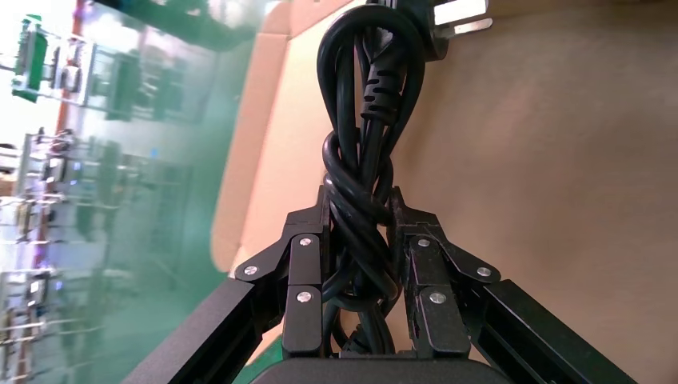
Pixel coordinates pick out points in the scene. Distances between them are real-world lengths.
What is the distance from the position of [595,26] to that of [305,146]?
0.219m

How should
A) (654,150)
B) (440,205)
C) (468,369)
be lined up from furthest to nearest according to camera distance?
(440,205)
(654,150)
(468,369)

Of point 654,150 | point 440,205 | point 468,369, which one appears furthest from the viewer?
point 440,205

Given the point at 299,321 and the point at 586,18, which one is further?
the point at 586,18

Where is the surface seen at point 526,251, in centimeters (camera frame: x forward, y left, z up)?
(18.9, -10.2, -3.0)

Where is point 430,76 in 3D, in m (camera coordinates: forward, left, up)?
(0.241, -0.063, 0.083)

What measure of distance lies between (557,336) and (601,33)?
0.555ft

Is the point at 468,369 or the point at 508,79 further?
the point at 508,79

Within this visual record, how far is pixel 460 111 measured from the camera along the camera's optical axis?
22.2 cm

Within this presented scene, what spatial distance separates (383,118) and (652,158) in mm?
128

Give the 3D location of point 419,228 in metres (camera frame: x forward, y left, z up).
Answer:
(0.133, -0.030, -0.012)

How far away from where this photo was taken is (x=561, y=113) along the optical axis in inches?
7.27

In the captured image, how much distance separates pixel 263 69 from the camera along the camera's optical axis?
1.283 feet

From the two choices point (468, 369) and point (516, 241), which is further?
point (516, 241)

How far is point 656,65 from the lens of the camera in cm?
16.2

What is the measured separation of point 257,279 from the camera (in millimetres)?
105

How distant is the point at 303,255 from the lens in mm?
112

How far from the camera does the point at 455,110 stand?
0.225 meters

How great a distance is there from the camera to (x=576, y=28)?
0.184 metres

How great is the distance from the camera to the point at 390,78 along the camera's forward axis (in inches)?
5.64

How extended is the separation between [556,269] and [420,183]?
94 millimetres

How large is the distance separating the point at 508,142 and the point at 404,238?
4.42 inches

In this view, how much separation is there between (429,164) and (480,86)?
0.058 m
